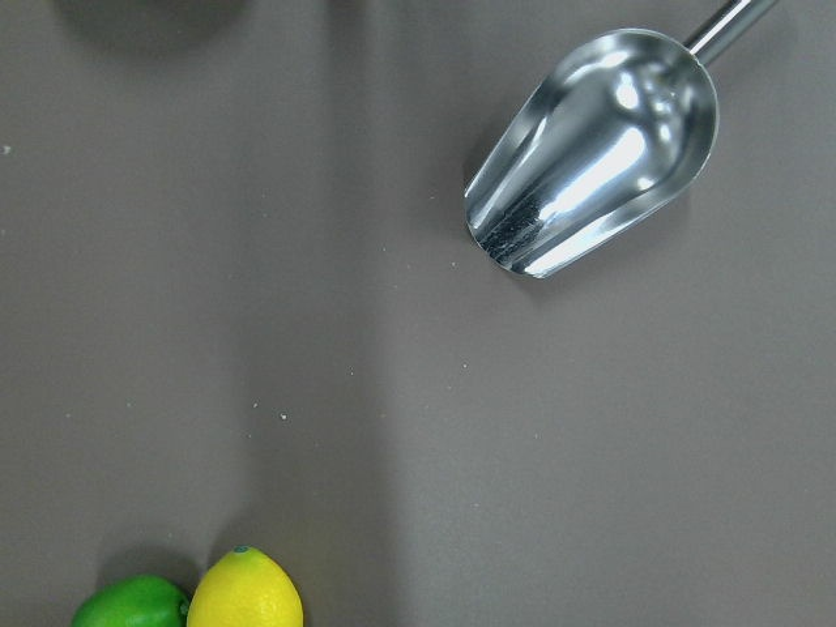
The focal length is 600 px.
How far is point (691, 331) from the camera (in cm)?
36.1
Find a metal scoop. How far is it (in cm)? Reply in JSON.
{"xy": [610, 137], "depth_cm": 33.8}
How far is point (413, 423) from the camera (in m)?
0.373
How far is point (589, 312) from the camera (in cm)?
36.5
